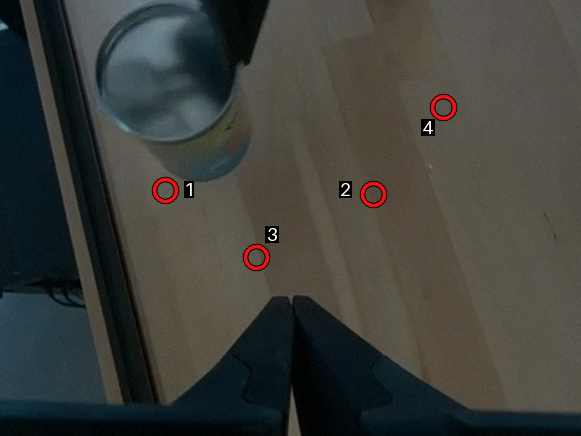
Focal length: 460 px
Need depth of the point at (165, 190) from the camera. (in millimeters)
352
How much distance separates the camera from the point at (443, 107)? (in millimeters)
375
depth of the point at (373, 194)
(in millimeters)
359
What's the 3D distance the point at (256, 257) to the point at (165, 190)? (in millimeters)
88
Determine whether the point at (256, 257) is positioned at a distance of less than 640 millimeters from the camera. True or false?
true
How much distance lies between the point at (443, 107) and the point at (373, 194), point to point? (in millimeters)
90
